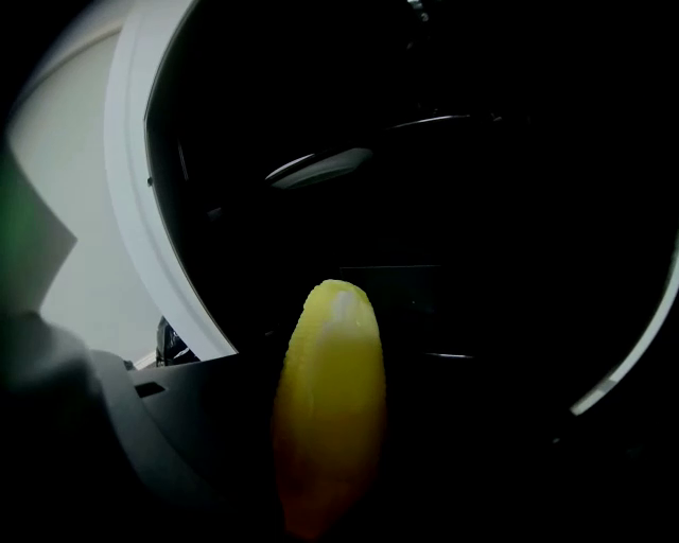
What's the distance to the surface at (369, 267) from the camera position?
approx. 38.8 cm
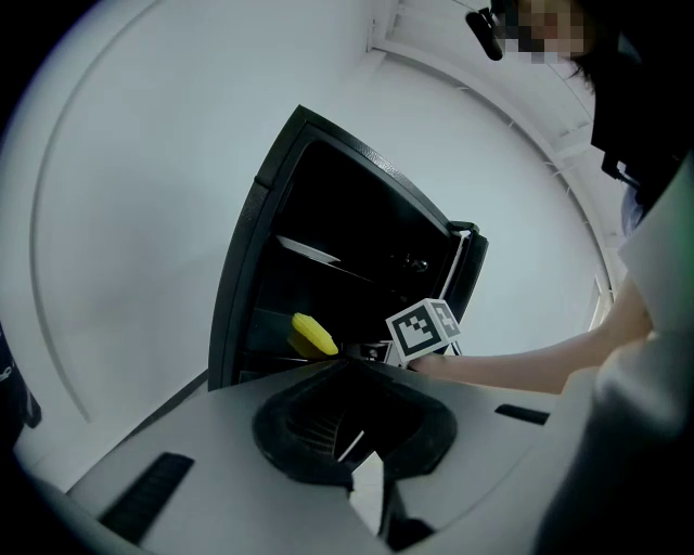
What's the distance to the surface at (463, 310) from the camera position?
approx. 29.4 cm
